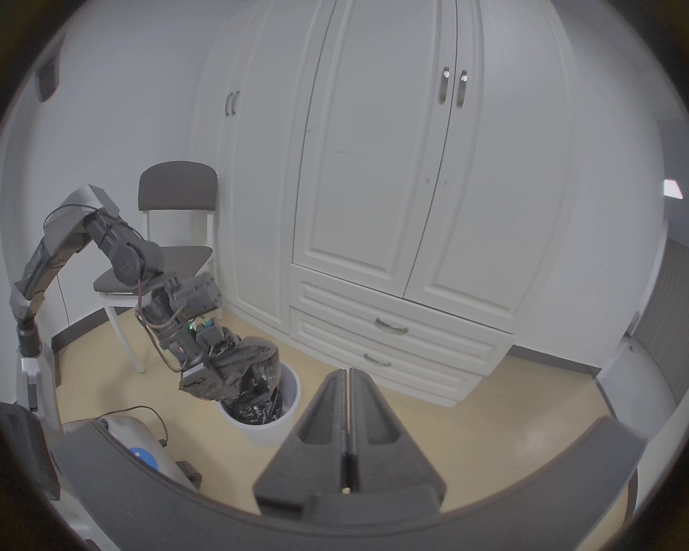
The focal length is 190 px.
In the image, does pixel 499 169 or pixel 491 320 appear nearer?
pixel 499 169

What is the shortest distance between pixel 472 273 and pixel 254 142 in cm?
83.3

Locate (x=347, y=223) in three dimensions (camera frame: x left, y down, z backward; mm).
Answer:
(-9, -154, -535)

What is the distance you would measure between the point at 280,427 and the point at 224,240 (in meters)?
0.79

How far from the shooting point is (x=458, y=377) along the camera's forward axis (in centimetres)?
56.6

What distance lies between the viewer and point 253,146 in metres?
0.55

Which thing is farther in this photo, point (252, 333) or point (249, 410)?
point (252, 333)

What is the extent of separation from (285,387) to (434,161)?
77.6 cm

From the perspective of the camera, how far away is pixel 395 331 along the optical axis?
583mm

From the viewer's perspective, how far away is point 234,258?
78.8 centimetres

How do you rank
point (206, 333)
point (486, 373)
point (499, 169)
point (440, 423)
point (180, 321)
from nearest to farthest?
point (180, 321) → point (206, 333) → point (499, 169) → point (486, 373) → point (440, 423)

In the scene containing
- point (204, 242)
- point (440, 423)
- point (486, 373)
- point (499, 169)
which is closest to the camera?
point (499, 169)

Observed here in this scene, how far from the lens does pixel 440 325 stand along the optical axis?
1.698 ft

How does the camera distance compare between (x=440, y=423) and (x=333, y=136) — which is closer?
(x=333, y=136)

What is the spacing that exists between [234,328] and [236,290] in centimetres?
21.0

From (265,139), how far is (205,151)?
418mm

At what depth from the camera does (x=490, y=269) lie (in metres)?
0.42

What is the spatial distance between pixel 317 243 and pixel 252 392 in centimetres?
45.8

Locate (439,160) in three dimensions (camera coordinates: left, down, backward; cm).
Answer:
(-23.5, -28.5, -38.5)

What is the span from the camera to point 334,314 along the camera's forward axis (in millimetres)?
658

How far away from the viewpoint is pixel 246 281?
80.4 centimetres

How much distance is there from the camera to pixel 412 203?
0.45 m

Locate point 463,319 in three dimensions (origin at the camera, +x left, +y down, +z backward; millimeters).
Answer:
(-355, 129, -494)
